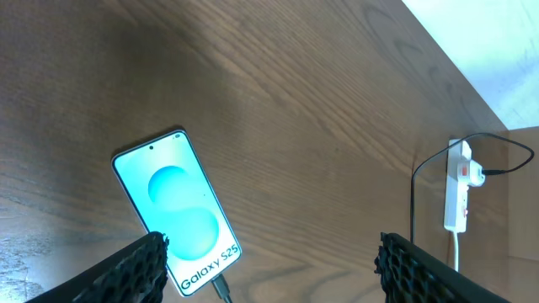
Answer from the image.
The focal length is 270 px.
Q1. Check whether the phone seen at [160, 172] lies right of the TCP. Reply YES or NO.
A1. NO

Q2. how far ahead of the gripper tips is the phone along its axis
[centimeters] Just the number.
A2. 14

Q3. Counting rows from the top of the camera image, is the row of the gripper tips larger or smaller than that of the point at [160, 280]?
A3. smaller

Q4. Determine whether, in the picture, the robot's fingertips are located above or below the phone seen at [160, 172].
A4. below

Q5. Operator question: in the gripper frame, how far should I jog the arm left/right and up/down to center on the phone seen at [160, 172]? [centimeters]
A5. left 10 / down 5

